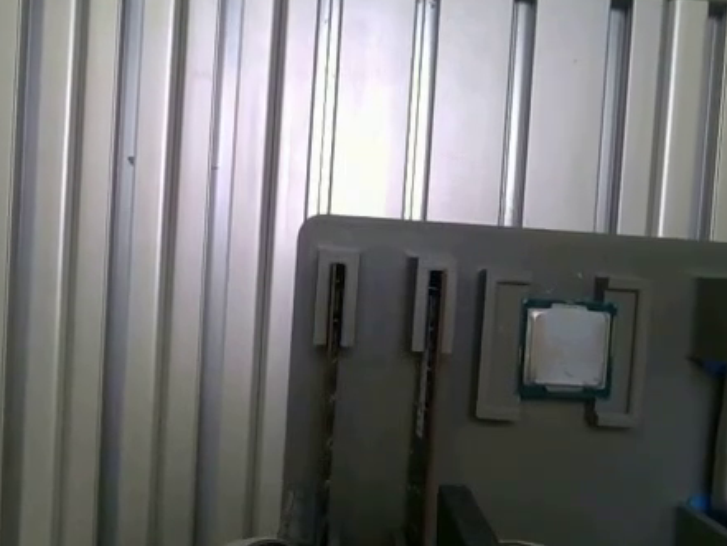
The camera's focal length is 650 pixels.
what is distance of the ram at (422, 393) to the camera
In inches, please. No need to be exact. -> 10 in
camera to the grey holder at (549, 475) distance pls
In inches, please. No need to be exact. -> 10 in
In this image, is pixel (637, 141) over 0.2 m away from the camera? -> yes
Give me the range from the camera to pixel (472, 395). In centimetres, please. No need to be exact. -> 26 cm
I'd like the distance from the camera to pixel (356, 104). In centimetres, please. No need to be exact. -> 27 cm
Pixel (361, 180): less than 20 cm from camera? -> no
